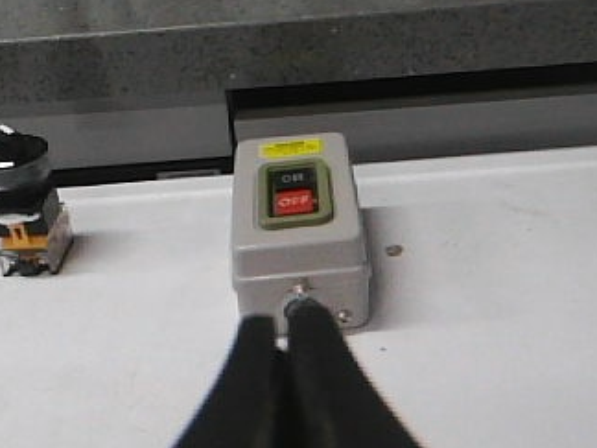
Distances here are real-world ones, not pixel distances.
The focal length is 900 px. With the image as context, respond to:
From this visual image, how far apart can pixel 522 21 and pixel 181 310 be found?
233 mm

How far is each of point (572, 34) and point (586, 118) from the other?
0.207 ft

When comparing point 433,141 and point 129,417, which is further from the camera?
point 433,141

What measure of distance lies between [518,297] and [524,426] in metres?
0.08

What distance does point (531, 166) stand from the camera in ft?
1.69

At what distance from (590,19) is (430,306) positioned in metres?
0.18

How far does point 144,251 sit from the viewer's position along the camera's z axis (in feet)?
1.55

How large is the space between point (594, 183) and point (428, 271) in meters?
0.12

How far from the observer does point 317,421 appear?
0.09 meters

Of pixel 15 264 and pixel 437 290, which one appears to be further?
pixel 15 264

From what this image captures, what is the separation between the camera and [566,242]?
1.479 ft

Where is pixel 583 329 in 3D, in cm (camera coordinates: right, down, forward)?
(12.1, 4.4, 39.6)

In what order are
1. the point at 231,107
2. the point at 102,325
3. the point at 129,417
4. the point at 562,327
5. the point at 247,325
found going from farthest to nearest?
the point at 231,107, the point at 102,325, the point at 562,327, the point at 129,417, the point at 247,325

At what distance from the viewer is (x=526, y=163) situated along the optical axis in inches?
20.37

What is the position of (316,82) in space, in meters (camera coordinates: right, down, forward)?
(0.010, -0.078, 0.495)

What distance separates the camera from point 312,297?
1.285 ft

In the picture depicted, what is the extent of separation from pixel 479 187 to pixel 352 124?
8.2cm

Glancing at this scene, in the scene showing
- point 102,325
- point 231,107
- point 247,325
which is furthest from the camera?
point 231,107

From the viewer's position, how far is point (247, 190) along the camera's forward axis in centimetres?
41.9

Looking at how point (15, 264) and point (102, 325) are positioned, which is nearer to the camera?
point (102, 325)

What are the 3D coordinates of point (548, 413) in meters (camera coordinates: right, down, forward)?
(0.094, 0.071, 0.357)

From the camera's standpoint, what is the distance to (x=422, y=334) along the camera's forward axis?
1.314ft

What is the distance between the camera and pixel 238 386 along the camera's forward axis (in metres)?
0.09
